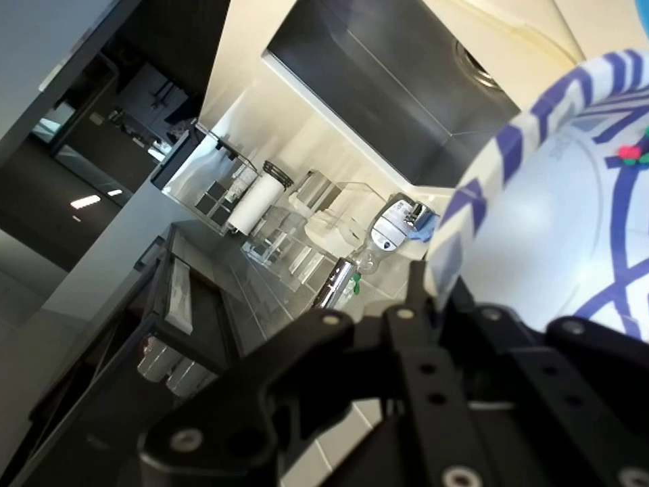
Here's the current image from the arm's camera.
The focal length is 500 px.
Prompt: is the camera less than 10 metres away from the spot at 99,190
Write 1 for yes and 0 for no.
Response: 1

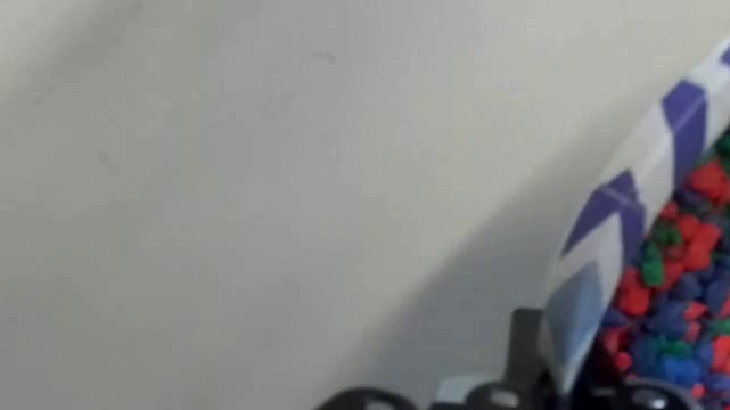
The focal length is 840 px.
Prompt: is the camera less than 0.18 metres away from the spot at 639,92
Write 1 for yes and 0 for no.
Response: 0

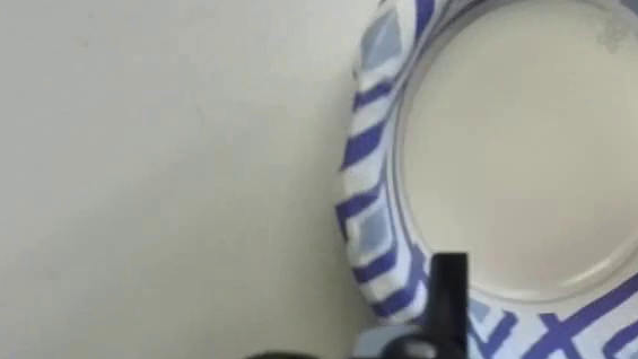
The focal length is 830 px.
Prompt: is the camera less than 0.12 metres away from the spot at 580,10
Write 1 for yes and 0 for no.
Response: 0

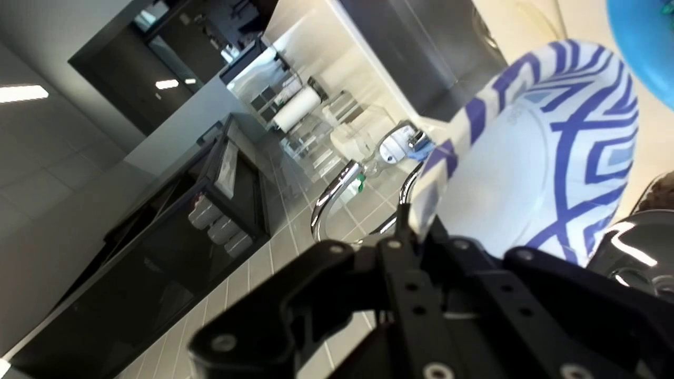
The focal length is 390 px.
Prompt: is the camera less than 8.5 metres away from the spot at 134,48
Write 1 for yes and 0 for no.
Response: 1

